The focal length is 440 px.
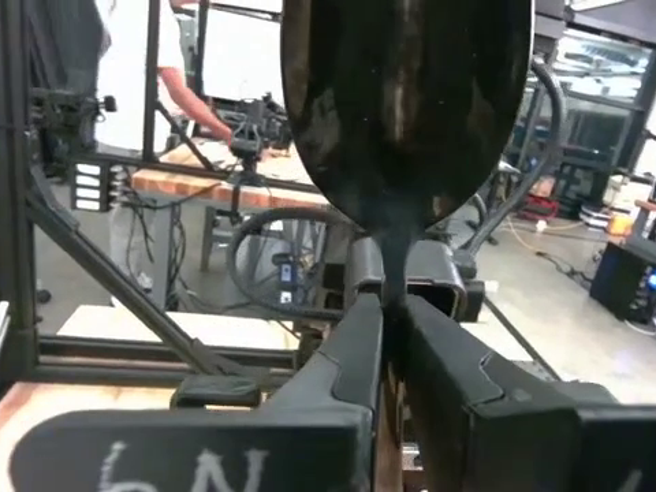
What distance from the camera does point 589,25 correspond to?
4436 millimetres

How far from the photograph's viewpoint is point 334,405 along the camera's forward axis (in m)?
0.059

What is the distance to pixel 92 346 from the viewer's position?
1.981 feet

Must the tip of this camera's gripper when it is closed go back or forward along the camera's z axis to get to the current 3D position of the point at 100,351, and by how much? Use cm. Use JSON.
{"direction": "forward", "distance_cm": 49.6}

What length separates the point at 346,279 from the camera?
0.891 ft

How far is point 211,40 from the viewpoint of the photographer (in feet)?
7.664

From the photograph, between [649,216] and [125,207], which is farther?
[649,216]

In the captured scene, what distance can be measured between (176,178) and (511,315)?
2.376 metres

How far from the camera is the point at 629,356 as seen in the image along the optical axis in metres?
2.673

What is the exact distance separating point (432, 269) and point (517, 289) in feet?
11.869

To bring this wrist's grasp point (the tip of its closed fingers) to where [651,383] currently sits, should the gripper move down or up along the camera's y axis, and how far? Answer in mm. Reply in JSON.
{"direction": "down", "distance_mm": 764}

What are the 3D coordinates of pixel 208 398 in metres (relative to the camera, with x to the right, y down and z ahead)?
(-0.046, 0.059, 0.176)

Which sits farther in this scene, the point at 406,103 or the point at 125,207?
the point at 125,207

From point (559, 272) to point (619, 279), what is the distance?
29.27 inches

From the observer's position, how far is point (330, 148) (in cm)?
8.3

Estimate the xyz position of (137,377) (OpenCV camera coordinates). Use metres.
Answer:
(-0.237, 0.165, 0.571)

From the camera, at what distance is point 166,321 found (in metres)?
0.558

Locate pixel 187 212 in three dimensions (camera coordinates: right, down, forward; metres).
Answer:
(-0.770, -0.186, 2.518)

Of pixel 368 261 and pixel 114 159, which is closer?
pixel 368 261

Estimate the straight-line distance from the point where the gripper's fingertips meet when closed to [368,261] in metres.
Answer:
0.135

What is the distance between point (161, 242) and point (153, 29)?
0.713 m

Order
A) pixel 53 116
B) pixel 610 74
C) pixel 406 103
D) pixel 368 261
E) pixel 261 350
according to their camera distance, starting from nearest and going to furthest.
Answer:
pixel 406 103 < pixel 368 261 < pixel 261 350 < pixel 53 116 < pixel 610 74

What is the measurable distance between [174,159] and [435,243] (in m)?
1.664

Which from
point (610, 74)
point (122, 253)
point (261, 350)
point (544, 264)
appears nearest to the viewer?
point (261, 350)

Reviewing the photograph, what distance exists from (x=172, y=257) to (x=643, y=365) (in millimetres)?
2726

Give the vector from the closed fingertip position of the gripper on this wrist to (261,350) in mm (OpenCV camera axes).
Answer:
(-115, 138, 564)

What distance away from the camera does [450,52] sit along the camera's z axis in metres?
0.073
